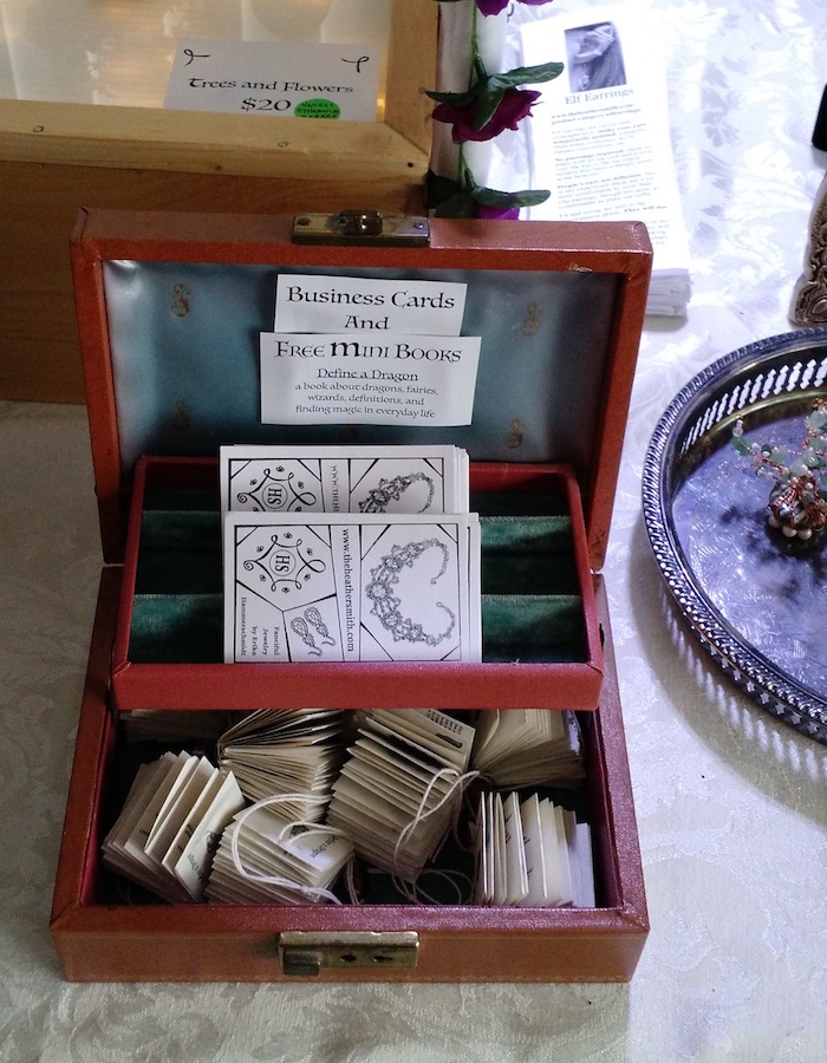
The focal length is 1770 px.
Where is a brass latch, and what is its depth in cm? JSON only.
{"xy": [345, 951], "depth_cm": 58.5}
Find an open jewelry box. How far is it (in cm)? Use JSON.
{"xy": [531, 578], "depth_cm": 65.6}
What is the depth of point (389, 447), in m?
0.640
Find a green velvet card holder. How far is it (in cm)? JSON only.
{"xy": [508, 580], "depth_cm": 65.6}
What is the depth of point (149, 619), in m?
0.622
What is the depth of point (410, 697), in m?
0.606
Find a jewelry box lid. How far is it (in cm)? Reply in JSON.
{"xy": [223, 308], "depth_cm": 63.0}
